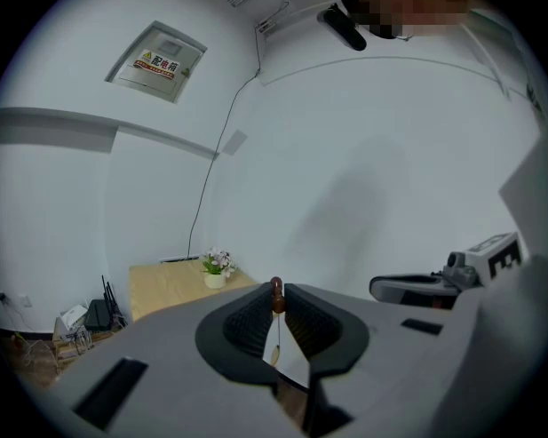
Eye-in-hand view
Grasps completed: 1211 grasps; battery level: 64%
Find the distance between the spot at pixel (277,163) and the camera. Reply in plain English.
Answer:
About 0.690 m from the camera.
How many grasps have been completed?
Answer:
1211 grasps have been completed.
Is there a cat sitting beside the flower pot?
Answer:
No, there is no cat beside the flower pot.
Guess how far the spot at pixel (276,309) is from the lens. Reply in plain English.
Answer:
The depth is 0.099 m.
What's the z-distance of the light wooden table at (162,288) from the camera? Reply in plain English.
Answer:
Somewhere near 0.445 m.
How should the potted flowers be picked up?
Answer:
Grip the pot gently around its sides and keep it upright, without squeezing the blossoms.
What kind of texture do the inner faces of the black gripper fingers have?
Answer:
Ridged
